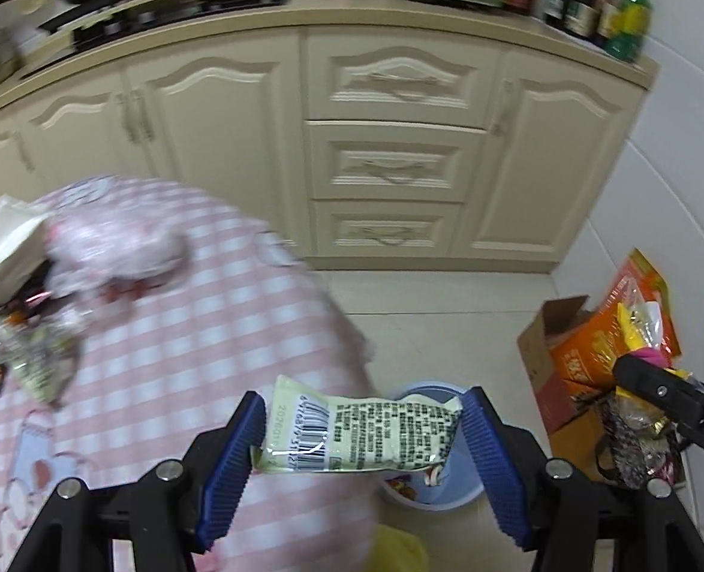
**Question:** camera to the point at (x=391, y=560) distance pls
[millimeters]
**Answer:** about 306 mm

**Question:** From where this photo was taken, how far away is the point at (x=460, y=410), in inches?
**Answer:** about 4.6 in

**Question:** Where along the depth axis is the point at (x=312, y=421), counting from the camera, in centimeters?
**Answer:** about 11.3 cm

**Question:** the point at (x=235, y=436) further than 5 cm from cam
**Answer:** yes

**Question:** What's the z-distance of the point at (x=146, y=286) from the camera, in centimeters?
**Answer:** about 23.9 cm

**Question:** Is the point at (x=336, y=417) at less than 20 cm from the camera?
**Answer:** yes

